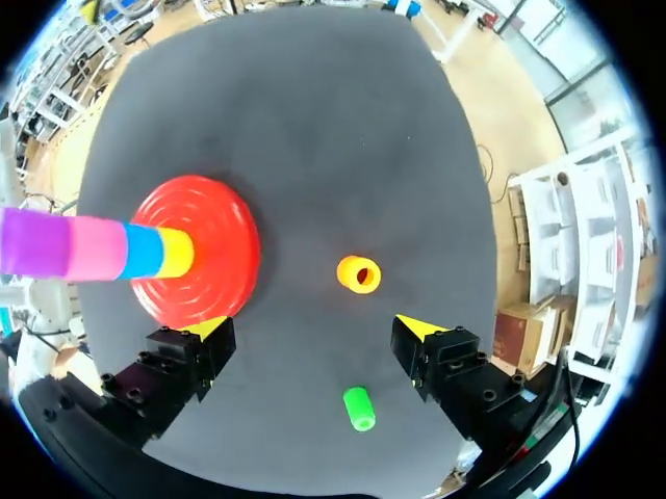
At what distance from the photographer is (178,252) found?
16.6cm

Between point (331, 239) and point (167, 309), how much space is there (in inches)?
7.60

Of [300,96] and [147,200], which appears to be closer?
[147,200]

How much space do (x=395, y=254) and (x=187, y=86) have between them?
0.374 meters

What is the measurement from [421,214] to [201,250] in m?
0.229

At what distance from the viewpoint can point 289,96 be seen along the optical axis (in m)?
0.225

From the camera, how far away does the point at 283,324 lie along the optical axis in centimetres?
21.2

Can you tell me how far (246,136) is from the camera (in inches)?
8.74

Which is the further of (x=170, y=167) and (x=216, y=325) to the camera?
(x=170, y=167)

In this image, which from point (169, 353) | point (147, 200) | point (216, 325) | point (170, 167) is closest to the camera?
point (169, 353)

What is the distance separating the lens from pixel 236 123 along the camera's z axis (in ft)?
0.730

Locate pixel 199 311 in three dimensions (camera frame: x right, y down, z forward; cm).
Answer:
(-12.0, 6.8, 18.7)

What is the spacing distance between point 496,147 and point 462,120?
1287 mm

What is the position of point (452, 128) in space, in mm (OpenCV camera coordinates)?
(176, -154, 227)

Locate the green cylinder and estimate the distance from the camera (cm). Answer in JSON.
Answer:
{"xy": [358, 409], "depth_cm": 17.4}

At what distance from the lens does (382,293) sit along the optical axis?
0.215m

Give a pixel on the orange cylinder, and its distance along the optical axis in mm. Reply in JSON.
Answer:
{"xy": [358, 274], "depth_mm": 177}

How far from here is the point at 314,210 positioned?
21.9cm

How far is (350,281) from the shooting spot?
0.169m
